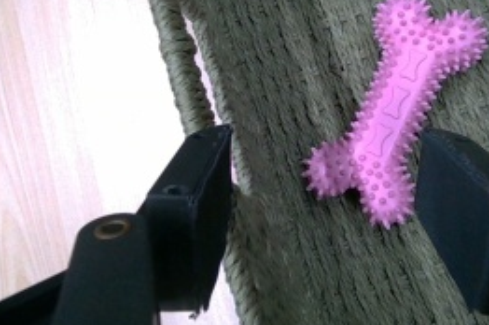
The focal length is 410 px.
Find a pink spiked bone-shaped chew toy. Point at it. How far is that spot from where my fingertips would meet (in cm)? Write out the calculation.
Where the fingertips would meet: pixel (317, 148), depth ≈ 11.2 cm
Pink spiked bone-shaped chew toy: pixel (400, 120), depth ≈ 19.9 cm
Forward = object depth - fingertip depth = 19.9 - 11.2 = 8.7 cm
Right of the fingertips ≈ 4.8 cm
Down from the fingertips ≈ -0.9 cm
Straight-line distance = √(forward² + right² + down²) = √(8.7² + 4.8² + (-0.9)²) = 10.0 cm
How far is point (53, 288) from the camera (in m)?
0.06
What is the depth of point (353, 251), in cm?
21.9
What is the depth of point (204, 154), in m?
0.09
